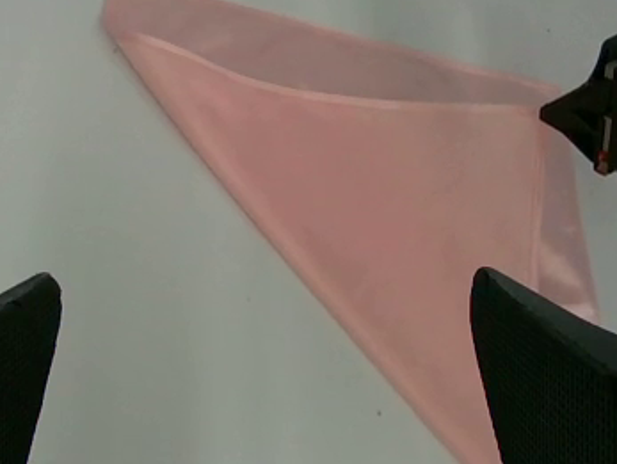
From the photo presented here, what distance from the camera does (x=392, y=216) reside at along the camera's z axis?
2.040 feet

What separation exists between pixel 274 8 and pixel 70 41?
197 millimetres

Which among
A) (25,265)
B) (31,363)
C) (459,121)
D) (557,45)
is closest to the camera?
(31,363)

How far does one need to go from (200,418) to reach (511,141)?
0.416m

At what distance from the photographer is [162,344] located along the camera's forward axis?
1.654ft

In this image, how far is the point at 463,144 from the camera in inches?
26.90

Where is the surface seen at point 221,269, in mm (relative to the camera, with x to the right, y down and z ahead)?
(-68, 29, 541)

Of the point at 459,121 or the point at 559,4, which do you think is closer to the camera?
the point at 459,121

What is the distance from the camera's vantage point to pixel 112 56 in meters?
0.563

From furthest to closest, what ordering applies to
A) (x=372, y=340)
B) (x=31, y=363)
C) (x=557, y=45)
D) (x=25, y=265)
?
(x=557, y=45) → (x=372, y=340) → (x=25, y=265) → (x=31, y=363)

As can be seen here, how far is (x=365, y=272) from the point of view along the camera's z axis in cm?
59.1

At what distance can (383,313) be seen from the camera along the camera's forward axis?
23.09 inches

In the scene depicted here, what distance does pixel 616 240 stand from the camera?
0.726m

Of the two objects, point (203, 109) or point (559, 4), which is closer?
point (203, 109)

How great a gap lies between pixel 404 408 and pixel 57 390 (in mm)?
266

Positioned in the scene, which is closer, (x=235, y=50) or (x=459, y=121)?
(x=235, y=50)

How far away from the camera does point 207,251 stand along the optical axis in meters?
0.542

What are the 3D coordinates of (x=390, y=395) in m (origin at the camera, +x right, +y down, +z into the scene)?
(0.064, 0.128, 0.564)

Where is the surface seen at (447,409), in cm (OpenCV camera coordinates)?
(11.1, 14.3, 58.2)

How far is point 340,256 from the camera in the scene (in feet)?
1.925

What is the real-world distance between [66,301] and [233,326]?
0.407 feet

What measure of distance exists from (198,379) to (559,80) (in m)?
0.520

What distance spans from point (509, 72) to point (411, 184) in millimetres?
204
